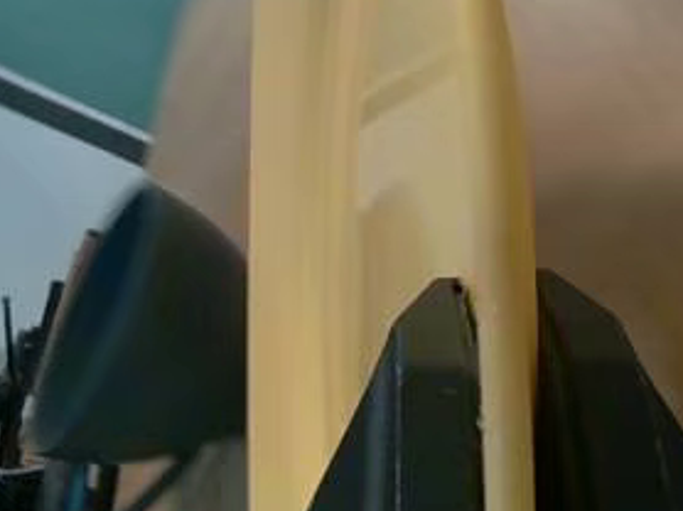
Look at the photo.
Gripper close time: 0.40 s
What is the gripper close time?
0.40 s
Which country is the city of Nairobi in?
Kenya
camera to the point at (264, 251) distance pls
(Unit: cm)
22.0 centimeters
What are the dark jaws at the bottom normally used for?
Gripping and holding objects
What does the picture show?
A close-up of black gripper jaws around the edge of a pale yellow object, with a dark, cup-like object and blurry clutter to the left.
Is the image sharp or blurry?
Mostly blurry
